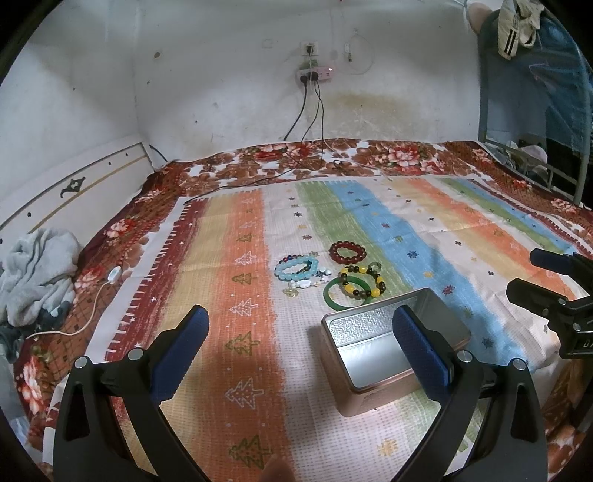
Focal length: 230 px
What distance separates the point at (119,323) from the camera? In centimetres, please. ~27.3 cm.
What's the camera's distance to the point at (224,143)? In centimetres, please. ~107.6 cm.
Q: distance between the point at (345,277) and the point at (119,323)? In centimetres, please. ~38.7 cm.
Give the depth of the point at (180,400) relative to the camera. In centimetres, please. ~18.7 cm.
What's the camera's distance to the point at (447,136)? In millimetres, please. ~1107 mm.
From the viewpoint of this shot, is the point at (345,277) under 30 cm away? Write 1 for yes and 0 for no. 0
